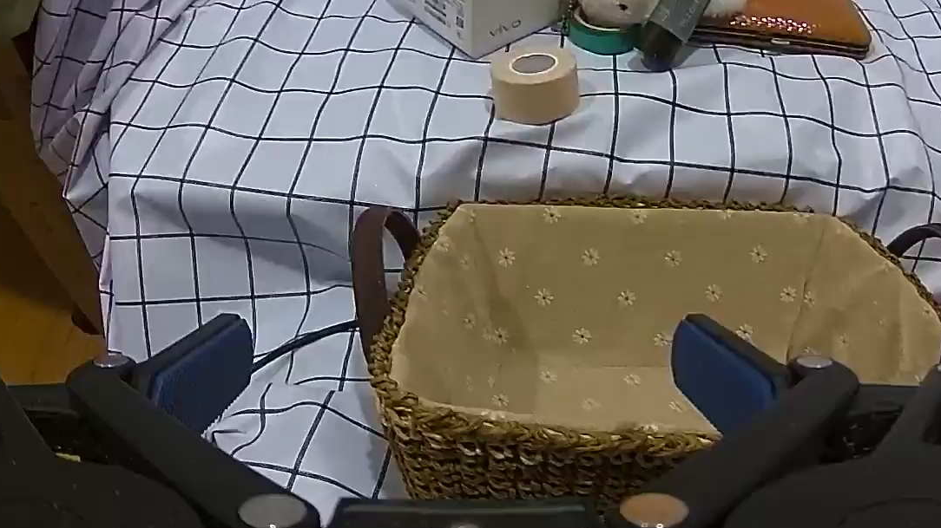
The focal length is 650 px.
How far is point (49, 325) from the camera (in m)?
0.937
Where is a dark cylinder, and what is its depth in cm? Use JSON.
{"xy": [678, 13], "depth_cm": 36.8}
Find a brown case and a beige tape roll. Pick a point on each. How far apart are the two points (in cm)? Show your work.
Brown case: pixel (786, 22), depth ~ 40.1 cm
Beige tape roll: pixel (536, 87), depth ~ 33.2 cm
Difference across the image ~ 19.4 cm
Depth difference = 40.1 - 33.2 = 6.9 cm
Straight-line distance = sqrt(difference across the image**2 + depth difference**2) = sqrt(19.4**2 + 6.9**2) = 20.6 cm
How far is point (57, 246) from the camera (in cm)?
69.3
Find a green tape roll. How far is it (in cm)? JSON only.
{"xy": [600, 35], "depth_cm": 40.1}
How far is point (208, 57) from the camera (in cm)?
42.6
